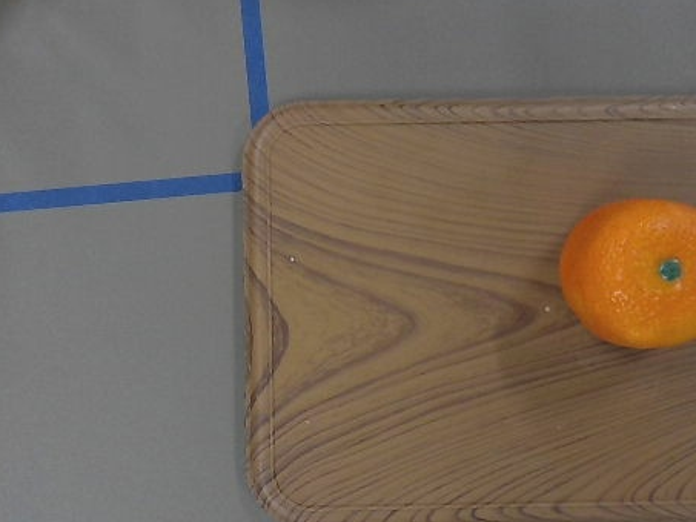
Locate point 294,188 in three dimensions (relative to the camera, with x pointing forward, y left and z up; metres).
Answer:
(0.362, 0.027, 0.037)

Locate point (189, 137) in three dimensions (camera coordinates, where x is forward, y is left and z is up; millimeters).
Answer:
(367, 82, 65)

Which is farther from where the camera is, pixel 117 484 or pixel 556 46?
pixel 556 46

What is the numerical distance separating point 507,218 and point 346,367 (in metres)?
0.111

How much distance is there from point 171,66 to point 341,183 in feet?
0.359

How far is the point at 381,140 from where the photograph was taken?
1.198 feet

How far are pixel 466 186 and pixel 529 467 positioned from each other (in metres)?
0.144

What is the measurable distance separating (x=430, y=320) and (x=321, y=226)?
0.072 metres

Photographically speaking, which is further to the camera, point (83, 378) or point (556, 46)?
point (556, 46)

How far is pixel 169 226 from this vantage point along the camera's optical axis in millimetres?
364

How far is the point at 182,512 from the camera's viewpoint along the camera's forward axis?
35.9cm

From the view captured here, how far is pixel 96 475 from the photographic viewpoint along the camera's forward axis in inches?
14.04

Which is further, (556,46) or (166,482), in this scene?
(556,46)

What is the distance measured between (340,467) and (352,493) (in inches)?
0.55

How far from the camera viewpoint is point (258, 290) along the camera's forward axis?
0.360 metres

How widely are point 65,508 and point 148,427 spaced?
5.7 centimetres

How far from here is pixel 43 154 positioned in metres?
0.361

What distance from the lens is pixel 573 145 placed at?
371 mm

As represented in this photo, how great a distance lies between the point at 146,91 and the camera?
36.6 centimetres

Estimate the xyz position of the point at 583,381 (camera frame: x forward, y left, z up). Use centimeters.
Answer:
(36.9, -11.7, -6.0)

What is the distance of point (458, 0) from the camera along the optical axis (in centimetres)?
38.0
